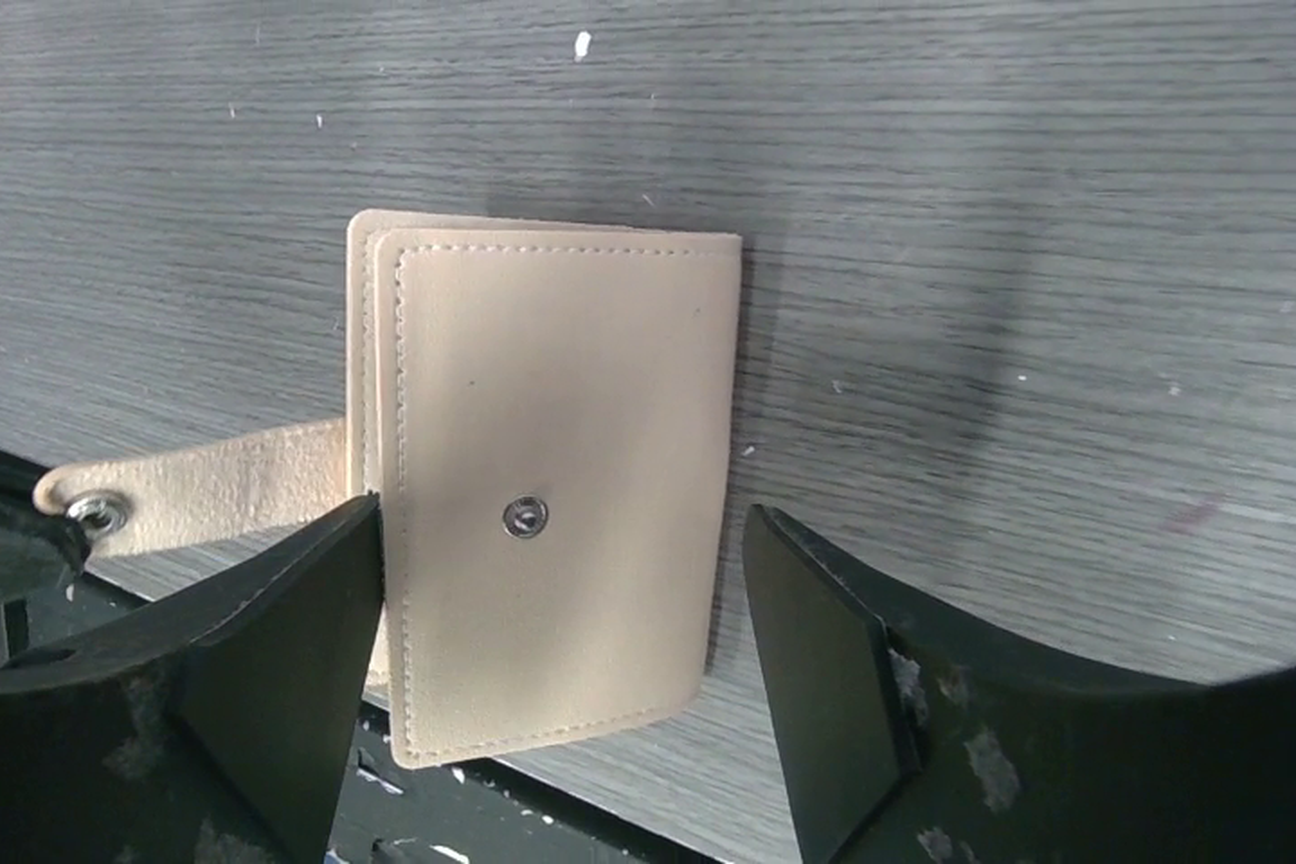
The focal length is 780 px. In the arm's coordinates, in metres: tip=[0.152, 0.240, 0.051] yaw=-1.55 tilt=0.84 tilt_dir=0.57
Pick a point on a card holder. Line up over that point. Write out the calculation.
Card holder: pixel (530, 436)
Spot straight below the gripper: (565, 519)
Offset right in the picture ≈ -0.005 m
Offset up in the picture ≈ 0.017 m
Picture right, in the arm's axes = (cos(yaw), sin(yaw)) = (cos(-1.55), sin(-1.55)) = (0.021, -1.000)
Picture up, in the arm's axes = (-sin(yaw), cos(yaw)) = (1.000, 0.021)
Move = offset right × picture right + offset up × picture up = -0.005 × (0.021, -1.000) + 0.017 × (1.000, 0.021) = (0.017, 0.005) m
New position = tip + move = (0.152, 0.240) + (0.017, 0.005) = (0.169, 0.245) m
Distance to move = √(0.017² + 0.005²) = 0.018 m
Lined up before moving (within 0.02 m)? 0.018 < 0.02, so yes
